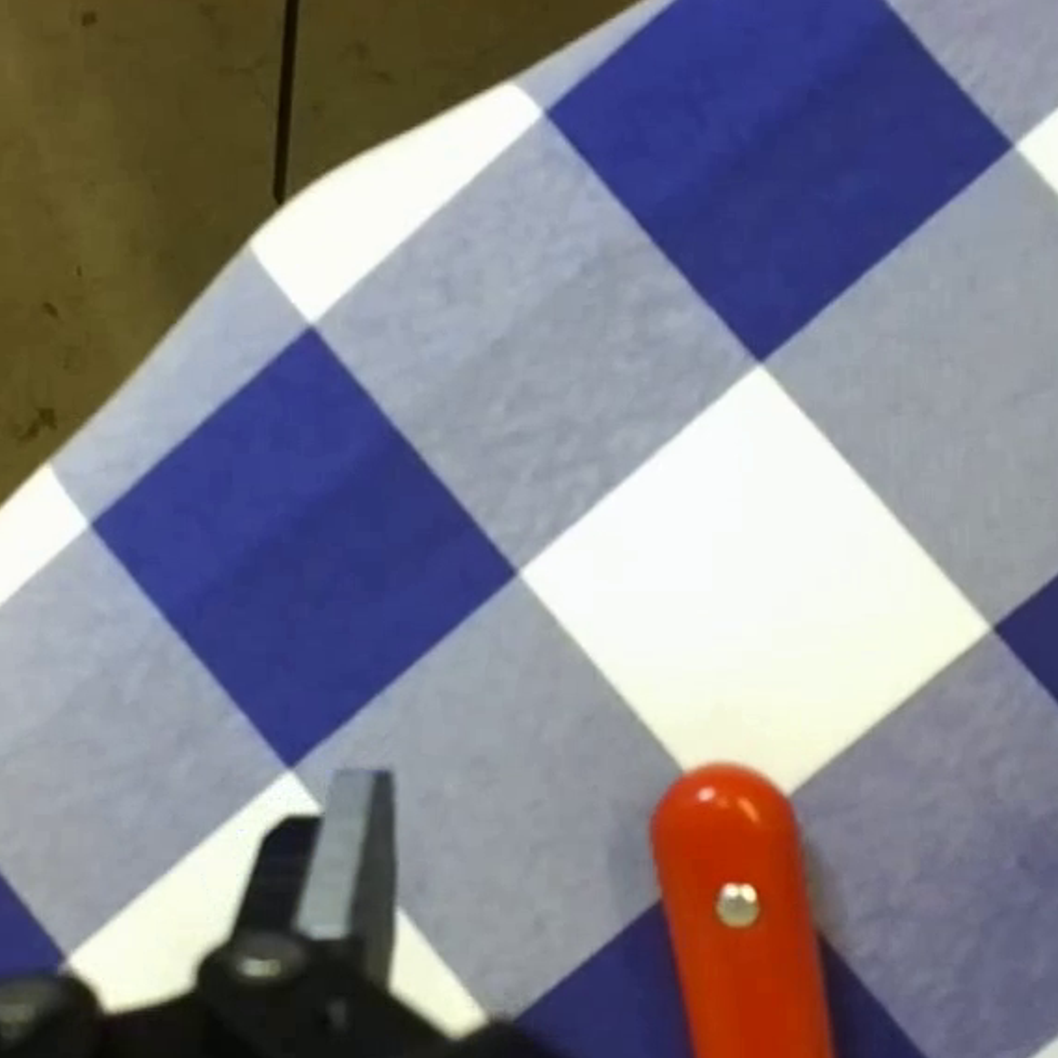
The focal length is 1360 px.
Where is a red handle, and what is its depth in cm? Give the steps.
Position in the image: (722, 820)
Opposite edges: (675, 956), (812, 933)
Apparent size = √((812 - 675)² + (956 - 933)²) = 139 px
Physical size ≈ 1.6 cm
Depth = focal length · physical size / apparent size = 1360 · 1.6 / 139 = 15.7 cm
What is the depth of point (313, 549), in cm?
17.8
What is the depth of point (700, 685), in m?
0.171
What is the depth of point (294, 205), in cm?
18.1
